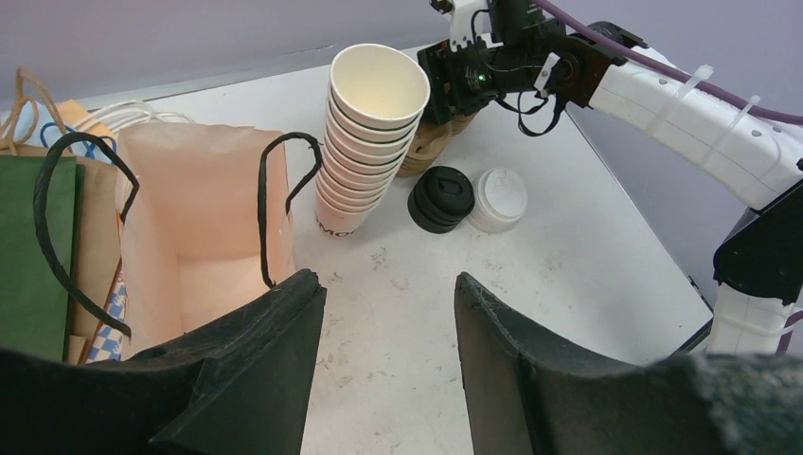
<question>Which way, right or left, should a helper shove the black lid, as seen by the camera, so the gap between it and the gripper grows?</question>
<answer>right</answer>
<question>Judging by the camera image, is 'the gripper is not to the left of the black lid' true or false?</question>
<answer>false</answer>
